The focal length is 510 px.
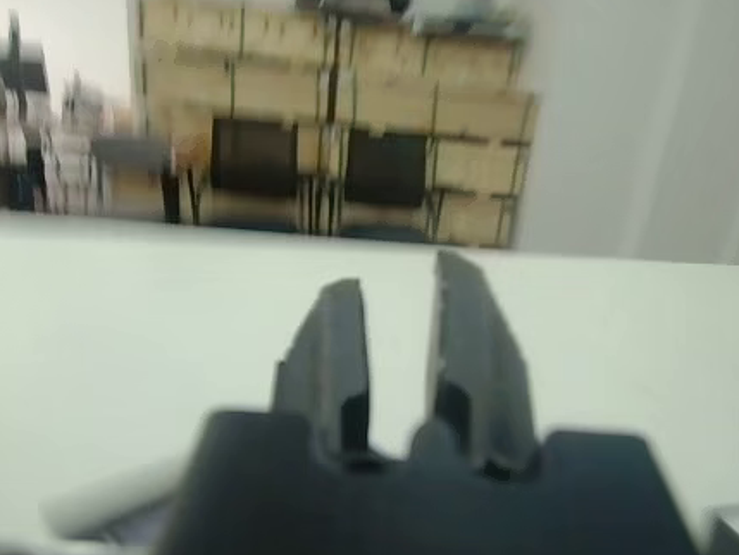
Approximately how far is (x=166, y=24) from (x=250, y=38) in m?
0.419

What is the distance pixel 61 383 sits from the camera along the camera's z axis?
30.0 cm

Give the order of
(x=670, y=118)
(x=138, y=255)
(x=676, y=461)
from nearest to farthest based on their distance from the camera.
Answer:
1. (x=676, y=461)
2. (x=138, y=255)
3. (x=670, y=118)

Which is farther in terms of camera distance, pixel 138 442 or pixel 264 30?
pixel 264 30

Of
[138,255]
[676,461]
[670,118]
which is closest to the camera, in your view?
[676,461]

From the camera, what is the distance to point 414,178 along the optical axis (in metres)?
2.533

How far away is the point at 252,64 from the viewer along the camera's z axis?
2631 millimetres

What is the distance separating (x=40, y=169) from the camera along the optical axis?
118.78 inches

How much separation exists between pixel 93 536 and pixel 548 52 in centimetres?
275.5

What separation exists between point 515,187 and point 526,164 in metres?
0.116

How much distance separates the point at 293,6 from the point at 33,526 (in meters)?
2.743

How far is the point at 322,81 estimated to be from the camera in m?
2.610

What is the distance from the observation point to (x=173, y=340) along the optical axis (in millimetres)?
367

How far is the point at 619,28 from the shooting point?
2405 millimetres

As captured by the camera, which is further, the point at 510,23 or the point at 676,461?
the point at 510,23

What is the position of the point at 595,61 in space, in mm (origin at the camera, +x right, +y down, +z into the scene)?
(1060, -1010, 2449)

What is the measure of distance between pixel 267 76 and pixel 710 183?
222.9cm

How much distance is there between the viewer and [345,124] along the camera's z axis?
263.6 cm

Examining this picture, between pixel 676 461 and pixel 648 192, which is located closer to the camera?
pixel 676 461

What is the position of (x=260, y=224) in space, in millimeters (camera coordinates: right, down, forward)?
(-512, -245, 2471)

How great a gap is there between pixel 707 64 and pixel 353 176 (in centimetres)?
170.9

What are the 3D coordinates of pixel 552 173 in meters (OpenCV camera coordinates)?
(0.918, -0.521, 2.578)

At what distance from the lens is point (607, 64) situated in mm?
2441
